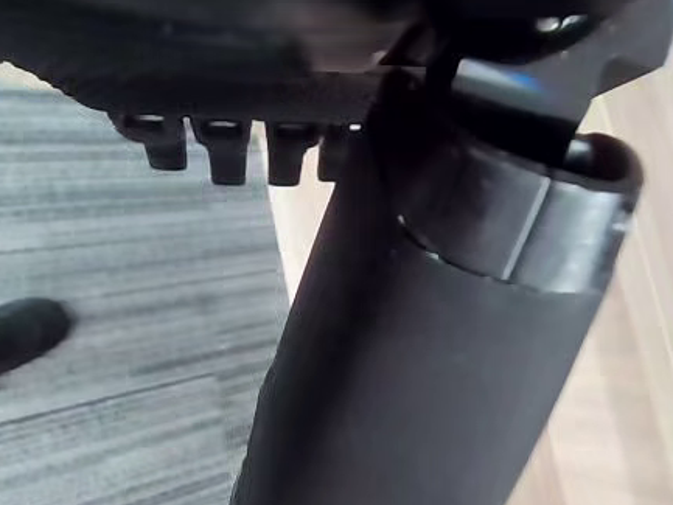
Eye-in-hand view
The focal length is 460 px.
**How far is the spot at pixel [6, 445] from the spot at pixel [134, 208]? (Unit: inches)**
Straight line: 12.0 inches.

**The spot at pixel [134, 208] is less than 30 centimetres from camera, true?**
no

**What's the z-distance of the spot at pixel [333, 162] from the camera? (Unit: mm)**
I'd say 141 millimetres.

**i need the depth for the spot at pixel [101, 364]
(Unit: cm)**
Around 53.6 centimetres.

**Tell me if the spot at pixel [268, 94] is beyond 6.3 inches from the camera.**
no

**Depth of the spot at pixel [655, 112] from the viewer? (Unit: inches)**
I'd say 12.1 inches.

